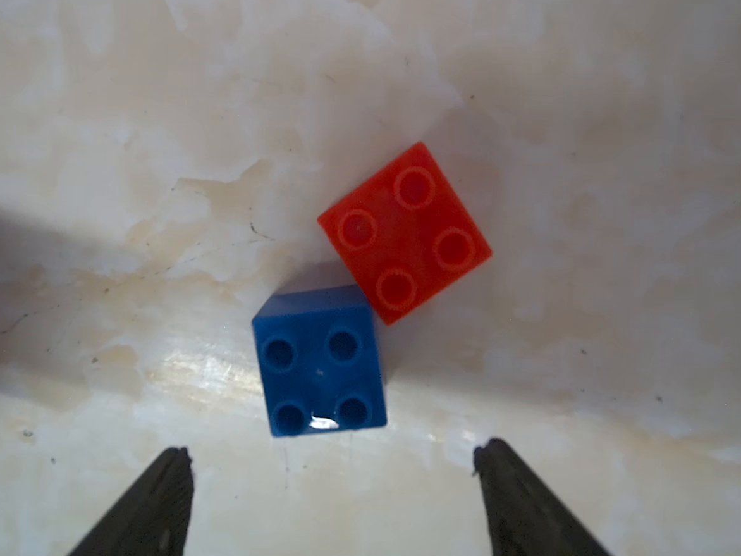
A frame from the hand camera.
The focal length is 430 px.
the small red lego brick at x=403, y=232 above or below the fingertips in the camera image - Above
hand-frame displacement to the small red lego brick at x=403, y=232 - Right by 0.6 inches, then up by 1.6 inches, then forward by 1.3 inches
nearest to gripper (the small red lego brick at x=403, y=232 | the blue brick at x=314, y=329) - The blue brick
